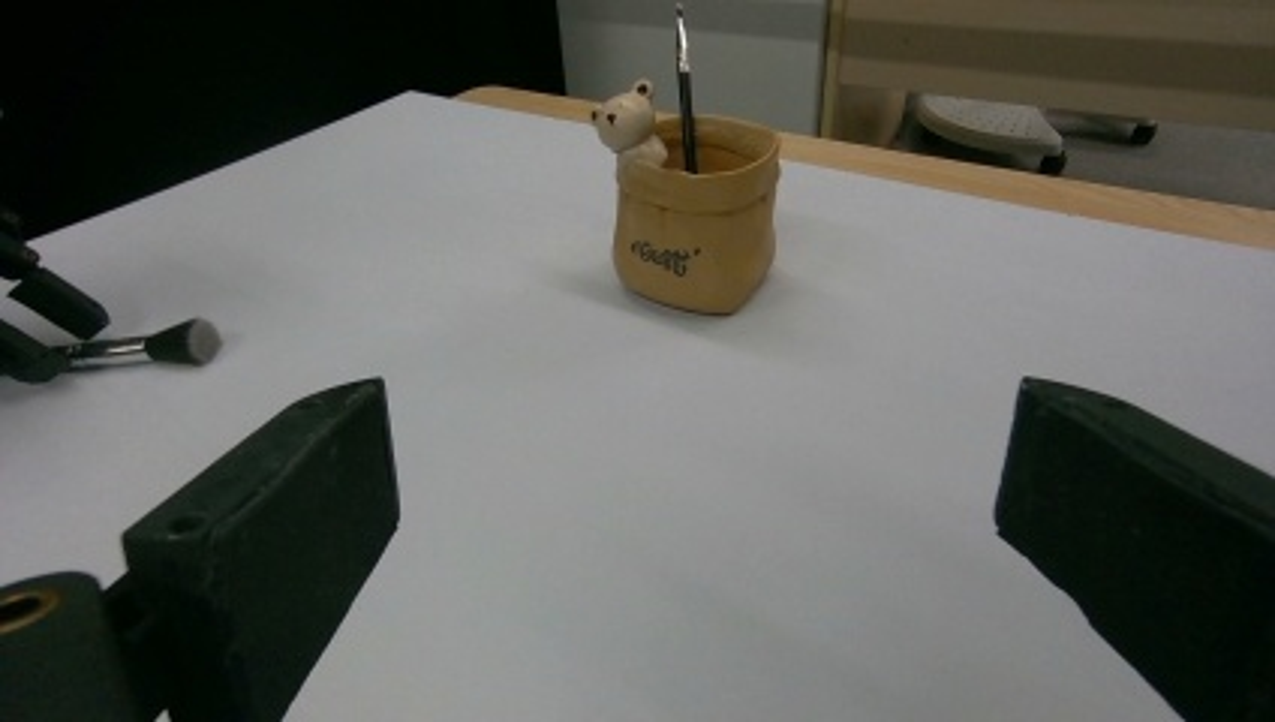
Operator: is the tan pouch-shaped holder @ (693, 251) over 4 cm wide
Robot: yes
Operator: Say how far the tan pouch-shaped holder @ (693, 251) is from the thin paintbrush @ (684, 52). Roughly is fine.
Robot: 11 cm
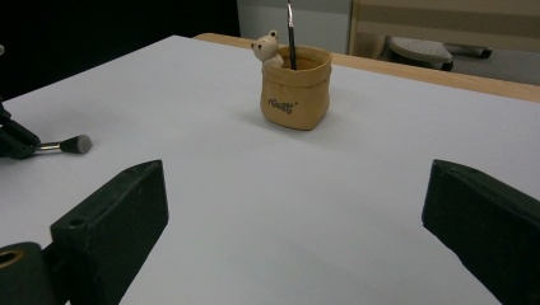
Operator: Say how far the thin paintbrush @ (291, 26) is from the brush @ (75, 145). Roughly is fine.
Robot: 29 cm
